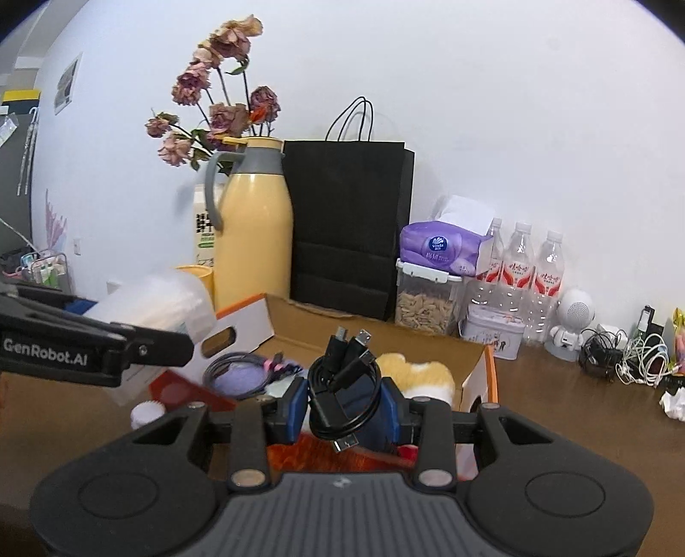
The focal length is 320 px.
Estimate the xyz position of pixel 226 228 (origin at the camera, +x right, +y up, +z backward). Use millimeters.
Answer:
(-187, 128, -471)

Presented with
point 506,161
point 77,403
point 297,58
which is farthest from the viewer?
point 297,58

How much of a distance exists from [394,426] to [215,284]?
0.501m

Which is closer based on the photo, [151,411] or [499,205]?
[151,411]

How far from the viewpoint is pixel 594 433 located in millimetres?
298

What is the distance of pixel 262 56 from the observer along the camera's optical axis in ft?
1.983

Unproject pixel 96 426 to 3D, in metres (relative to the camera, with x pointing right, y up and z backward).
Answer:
(-0.262, -0.124, -0.245)

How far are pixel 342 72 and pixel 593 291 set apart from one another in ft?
2.324

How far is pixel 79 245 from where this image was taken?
3.850 feet

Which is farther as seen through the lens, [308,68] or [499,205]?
[308,68]

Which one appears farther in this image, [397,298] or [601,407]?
[397,298]

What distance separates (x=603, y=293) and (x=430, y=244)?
405mm

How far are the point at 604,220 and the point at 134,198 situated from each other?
4.483ft

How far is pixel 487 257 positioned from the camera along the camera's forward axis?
0.486 meters

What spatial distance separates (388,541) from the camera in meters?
0.040

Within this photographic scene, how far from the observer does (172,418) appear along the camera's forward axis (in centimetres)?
7.8

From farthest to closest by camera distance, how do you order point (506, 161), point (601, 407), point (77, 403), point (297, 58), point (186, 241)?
point (186, 241), point (297, 58), point (506, 161), point (601, 407), point (77, 403)

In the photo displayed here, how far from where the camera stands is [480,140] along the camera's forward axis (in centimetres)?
51.3

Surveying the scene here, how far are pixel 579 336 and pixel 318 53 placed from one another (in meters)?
0.834

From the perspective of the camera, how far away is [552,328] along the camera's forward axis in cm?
53.8

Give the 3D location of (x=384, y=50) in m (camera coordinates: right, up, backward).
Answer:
(0.087, 0.552, -0.511)

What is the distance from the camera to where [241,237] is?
1.559 ft

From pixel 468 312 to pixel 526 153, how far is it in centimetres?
33.6
